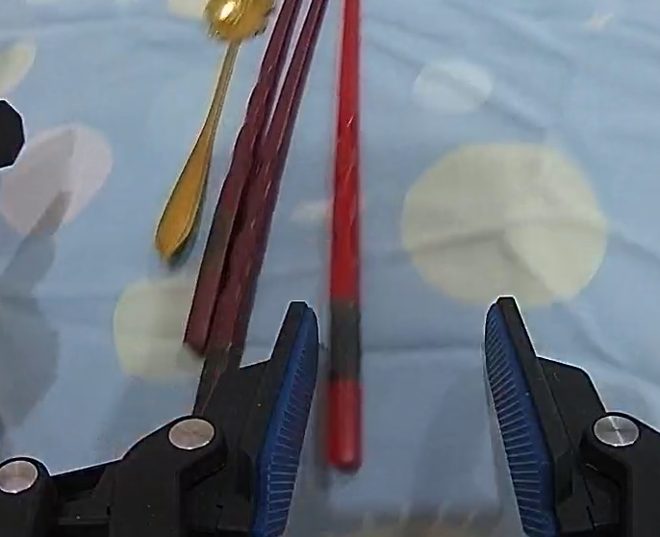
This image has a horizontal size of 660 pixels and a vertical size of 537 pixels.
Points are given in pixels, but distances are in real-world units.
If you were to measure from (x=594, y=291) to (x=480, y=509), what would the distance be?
0.193ft

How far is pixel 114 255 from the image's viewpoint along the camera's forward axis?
0.173 metres

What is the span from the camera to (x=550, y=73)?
0.169 m

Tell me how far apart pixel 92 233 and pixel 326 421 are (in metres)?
0.097

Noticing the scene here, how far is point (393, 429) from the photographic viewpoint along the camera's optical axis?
132 mm

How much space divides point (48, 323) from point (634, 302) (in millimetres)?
162

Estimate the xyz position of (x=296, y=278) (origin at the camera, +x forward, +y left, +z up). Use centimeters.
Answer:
(15.6, 0.9, -0.3)

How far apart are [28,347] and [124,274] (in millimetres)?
39

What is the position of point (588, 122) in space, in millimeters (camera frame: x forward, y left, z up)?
(158, -75, 41)

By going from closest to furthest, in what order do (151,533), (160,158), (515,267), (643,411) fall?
(151,533) → (643,411) → (515,267) → (160,158)

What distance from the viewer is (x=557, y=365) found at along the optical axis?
0.313ft

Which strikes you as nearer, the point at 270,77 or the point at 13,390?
the point at 13,390

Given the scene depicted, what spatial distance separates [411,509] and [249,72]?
0.149m

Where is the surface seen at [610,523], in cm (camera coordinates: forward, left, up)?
(6.6, -3.4, -3.4)

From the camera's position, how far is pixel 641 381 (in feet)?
0.401

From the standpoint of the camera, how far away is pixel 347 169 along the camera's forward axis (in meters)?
0.166

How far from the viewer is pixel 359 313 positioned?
0.477 feet

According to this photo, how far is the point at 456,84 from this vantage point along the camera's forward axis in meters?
0.175

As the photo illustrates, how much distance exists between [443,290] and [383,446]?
4.1cm

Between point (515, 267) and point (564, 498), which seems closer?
point (564, 498)

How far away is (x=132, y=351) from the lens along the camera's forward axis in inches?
6.15

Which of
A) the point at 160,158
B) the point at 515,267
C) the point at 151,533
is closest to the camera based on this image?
the point at 151,533

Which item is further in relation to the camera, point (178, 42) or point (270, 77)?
point (178, 42)
